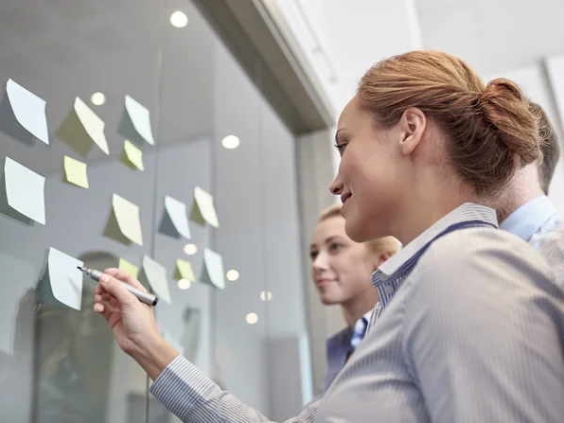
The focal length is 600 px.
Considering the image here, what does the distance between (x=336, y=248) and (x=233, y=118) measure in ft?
1.69

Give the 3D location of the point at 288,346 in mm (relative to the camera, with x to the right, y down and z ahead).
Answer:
(20, 443, 1957)

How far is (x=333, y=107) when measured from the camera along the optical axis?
2.52 metres

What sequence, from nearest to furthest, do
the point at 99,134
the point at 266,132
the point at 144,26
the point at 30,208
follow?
the point at 30,208 < the point at 99,134 < the point at 144,26 < the point at 266,132

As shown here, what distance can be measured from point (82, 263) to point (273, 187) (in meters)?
1.10

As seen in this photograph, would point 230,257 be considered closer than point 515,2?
Yes

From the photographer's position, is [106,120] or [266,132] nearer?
[106,120]

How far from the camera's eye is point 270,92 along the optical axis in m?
2.22

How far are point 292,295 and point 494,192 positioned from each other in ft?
4.38

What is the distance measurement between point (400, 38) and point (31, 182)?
1950 mm

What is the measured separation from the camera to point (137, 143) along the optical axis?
4.35 ft

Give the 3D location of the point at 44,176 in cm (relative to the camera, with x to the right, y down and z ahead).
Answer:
(-42, -6, 105)

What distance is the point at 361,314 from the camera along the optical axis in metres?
1.77

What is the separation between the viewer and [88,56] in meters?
1.24

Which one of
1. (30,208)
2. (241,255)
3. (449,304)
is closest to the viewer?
(449,304)

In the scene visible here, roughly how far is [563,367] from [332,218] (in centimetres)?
133

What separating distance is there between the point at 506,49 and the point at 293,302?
2022 millimetres

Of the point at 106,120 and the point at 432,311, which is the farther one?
the point at 106,120

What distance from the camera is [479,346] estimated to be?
1.75ft

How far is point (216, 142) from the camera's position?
172 cm

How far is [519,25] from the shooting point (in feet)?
10.2

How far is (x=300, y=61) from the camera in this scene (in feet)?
7.19

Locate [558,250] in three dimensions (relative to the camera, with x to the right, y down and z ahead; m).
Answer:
(0.41, 0.06, 0.89)
